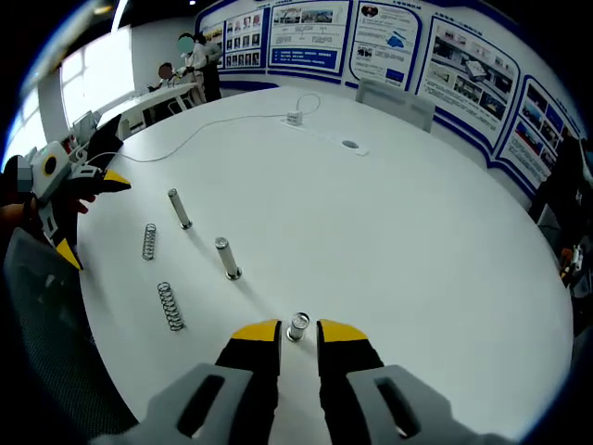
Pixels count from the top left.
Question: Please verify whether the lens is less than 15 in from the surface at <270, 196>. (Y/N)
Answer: Y.

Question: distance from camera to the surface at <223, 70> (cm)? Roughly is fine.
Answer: Approximately 256 cm.

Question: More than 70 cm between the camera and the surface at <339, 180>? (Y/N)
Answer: N.

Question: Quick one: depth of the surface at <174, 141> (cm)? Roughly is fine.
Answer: Approximately 40 cm.

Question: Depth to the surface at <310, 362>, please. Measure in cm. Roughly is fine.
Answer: Approximately 14 cm.

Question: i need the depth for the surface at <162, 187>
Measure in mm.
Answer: Approximately 276 mm.

